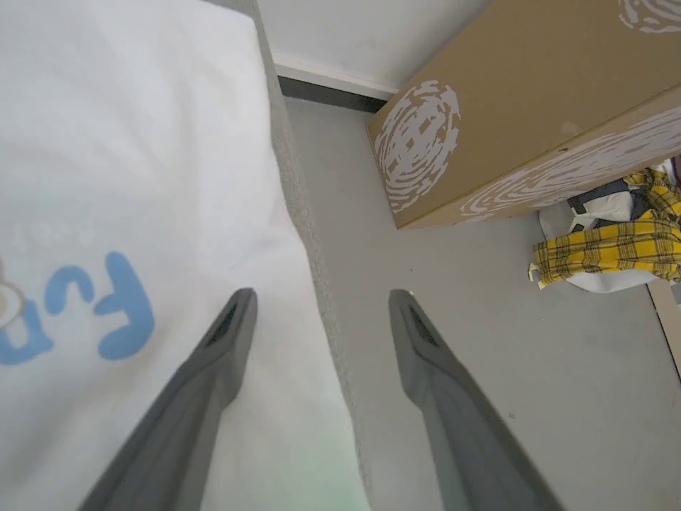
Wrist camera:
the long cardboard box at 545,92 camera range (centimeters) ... 49.4
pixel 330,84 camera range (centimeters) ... 70.0
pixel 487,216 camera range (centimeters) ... 87.5
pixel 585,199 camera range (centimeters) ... 92.5
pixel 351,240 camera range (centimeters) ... 66.4
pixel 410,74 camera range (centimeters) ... 75.3
